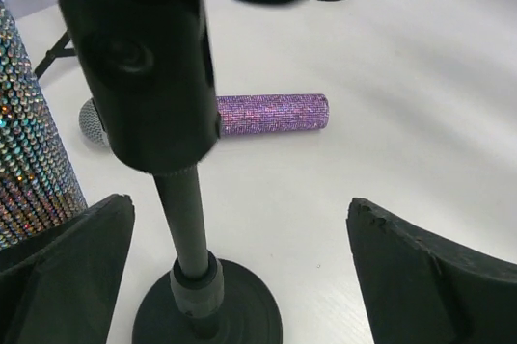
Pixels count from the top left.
distance from fingertips to the purple glitter microphone seen at (296,112) in cm? -> 23.8 cm
